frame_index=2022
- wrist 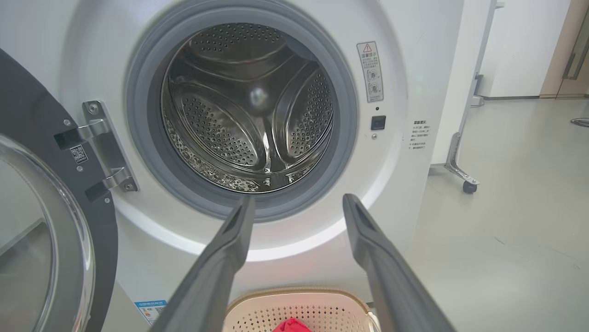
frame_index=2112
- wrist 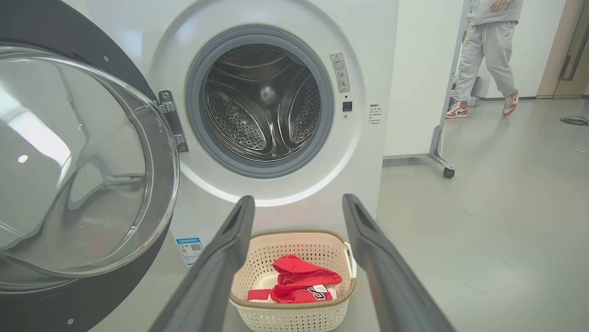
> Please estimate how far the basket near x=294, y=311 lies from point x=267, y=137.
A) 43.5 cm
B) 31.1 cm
A) 43.5 cm
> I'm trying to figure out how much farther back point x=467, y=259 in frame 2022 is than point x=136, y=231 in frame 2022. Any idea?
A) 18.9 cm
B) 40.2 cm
B) 40.2 cm
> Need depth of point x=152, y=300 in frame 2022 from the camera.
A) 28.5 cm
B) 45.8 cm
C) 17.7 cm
B) 45.8 cm
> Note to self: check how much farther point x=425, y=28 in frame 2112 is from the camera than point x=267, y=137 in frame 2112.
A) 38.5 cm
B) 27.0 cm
A) 38.5 cm
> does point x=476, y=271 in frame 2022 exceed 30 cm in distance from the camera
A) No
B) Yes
B) Yes
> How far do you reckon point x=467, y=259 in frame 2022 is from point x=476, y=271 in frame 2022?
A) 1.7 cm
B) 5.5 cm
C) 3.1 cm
B) 5.5 cm
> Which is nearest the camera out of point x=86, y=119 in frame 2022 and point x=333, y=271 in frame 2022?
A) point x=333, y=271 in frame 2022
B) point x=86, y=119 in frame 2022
B) point x=86, y=119 in frame 2022
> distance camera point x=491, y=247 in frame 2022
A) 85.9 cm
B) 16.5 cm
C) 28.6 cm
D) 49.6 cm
A) 85.9 cm
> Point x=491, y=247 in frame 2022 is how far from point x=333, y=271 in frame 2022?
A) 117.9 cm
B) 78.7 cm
B) 78.7 cm
